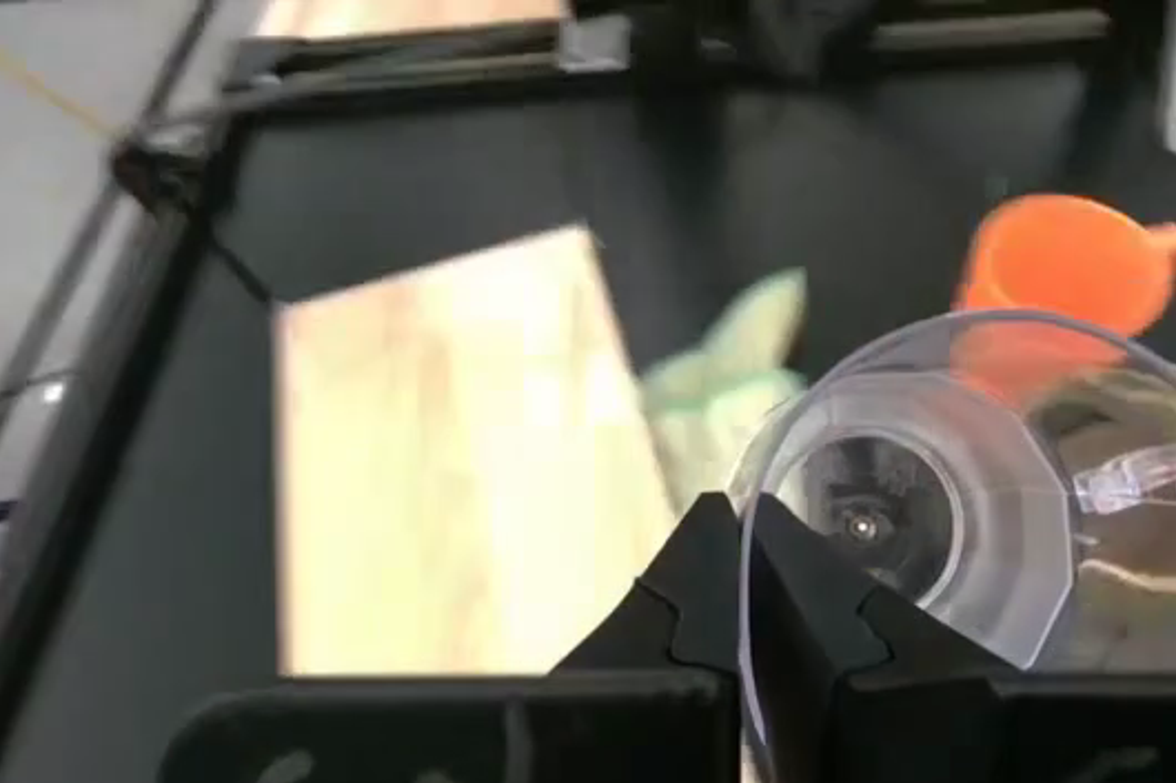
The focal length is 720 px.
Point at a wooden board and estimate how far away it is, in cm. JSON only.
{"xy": [475, 522], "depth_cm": 37.2}
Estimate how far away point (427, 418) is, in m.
0.40
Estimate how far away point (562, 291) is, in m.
0.43
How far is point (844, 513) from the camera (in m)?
0.15
